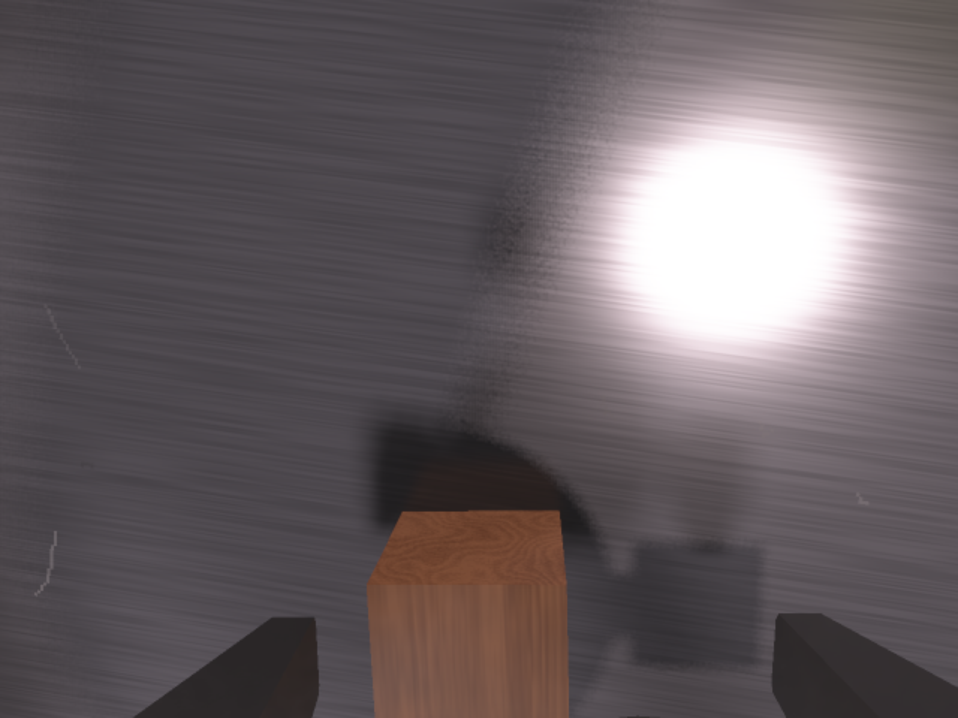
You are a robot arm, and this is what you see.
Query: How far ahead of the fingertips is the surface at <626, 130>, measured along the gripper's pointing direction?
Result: 0.030 m
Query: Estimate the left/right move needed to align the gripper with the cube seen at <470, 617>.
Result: Left: 0.012 m
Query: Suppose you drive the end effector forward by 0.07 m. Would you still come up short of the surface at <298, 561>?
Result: No
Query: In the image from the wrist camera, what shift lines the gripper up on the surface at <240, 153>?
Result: Left: 0.057 m and up: 0.083 m
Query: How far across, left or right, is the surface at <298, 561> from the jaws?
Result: Left: 0.049 m
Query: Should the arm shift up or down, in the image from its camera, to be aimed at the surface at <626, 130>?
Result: Up
